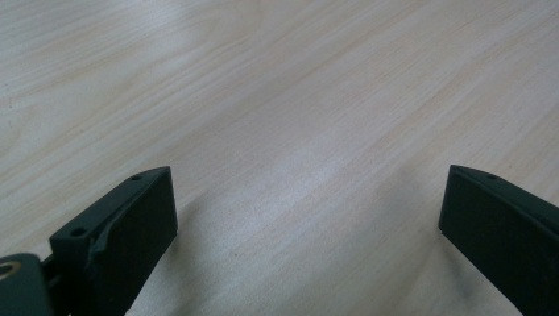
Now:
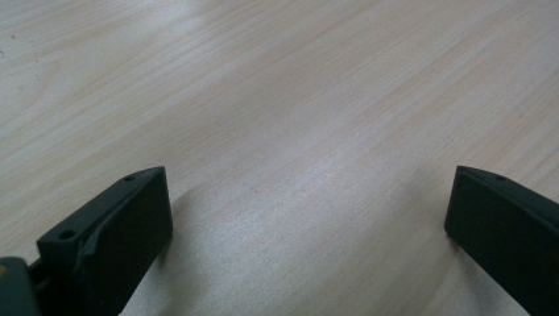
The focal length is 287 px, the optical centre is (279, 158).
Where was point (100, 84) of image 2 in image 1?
[77, 132]
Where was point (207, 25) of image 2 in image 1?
[190, 66]
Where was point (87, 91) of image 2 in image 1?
[63, 140]
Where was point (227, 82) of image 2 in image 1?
[209, 129]
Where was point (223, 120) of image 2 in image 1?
[204, 173]
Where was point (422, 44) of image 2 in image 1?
[411, 85]
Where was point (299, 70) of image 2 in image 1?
[284, 116]
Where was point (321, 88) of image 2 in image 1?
[306, 136]
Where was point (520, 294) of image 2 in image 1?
on the gripper
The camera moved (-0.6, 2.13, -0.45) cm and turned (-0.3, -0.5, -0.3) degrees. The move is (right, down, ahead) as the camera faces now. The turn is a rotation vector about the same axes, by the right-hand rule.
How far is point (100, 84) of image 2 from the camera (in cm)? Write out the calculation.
Same point in image 1: (77, 132)
Lens distortion: small
With the camera's turn undone = (77, 132) rotated by (0.3, 0.5, 0.3) degrees = (81, 130)
Disparity in y = 130 - 84 = 46 px
Pixels from centre = 130 - 158 = -28 px
Depth = (focal length × move down - pixels from centre × move ahead) / disparity = (287 × 2.13 - (-28) × (-0.45)) / 46 = (611.31 - 12.6) / 46 = 598.71 / 46 = 13.0 cm
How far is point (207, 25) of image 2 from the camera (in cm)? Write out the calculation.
Same point in image 1: (190, 66)
Lens distortion: small
With the camera's turn undone = (190, 66) rotated by (0.3, 0.5, 0.3) degrees = (193, 64)
Disparity in y = 64 - 25 = 39 px
Pixels from centre = 64 - 158 = -94 px
Depth = (focal length × move down - pixels from centre × move ahead) / disparity = (287 × 2.13 - (-94) × (-0.45)) / 39 = (611.31 - 42.3) / 39 = 569.01 / 39 = 14.6 cm
